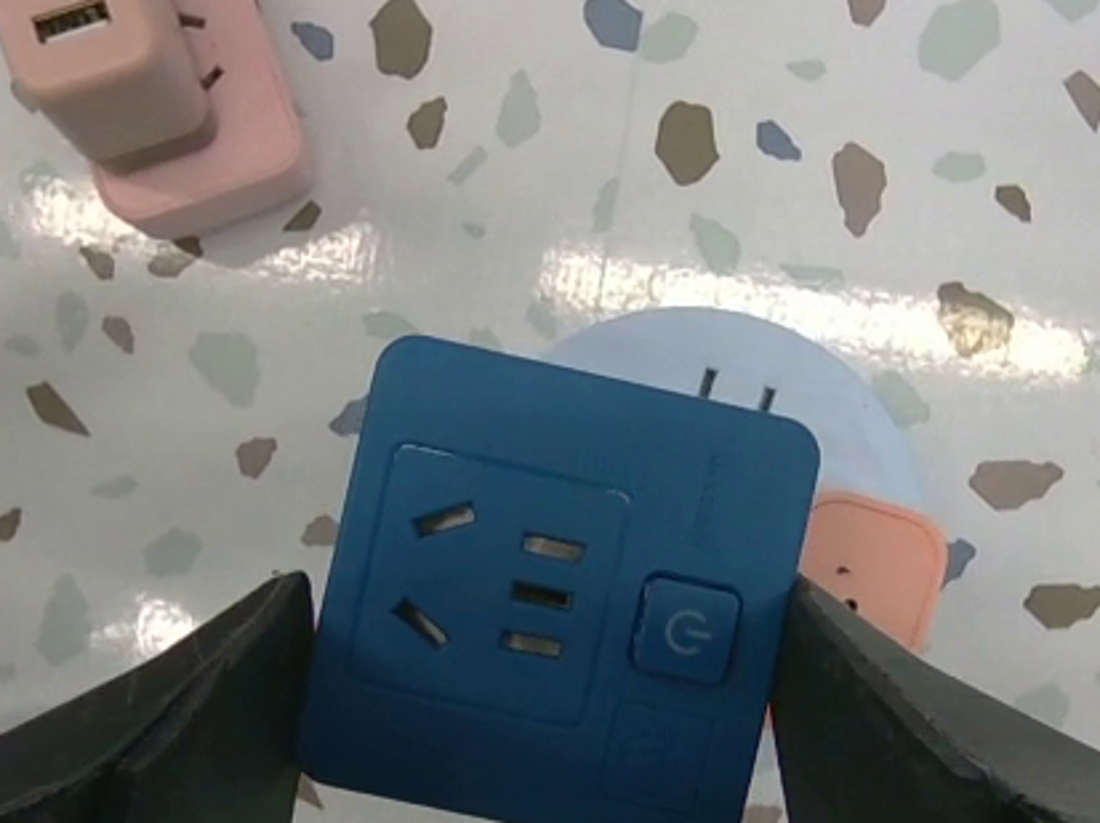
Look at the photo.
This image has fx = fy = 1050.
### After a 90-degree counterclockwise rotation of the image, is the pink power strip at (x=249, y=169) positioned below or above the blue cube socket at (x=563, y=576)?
Below

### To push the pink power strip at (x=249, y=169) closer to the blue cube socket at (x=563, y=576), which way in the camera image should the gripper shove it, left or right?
Right

